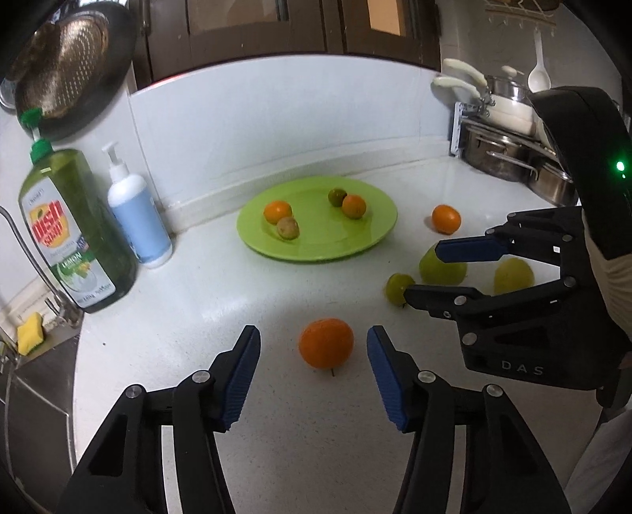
the loose orange at pixel (x=326, y=343) measured width: 1.5 in
depth to the rack at pixel (x=456, y=129): 19.6 in
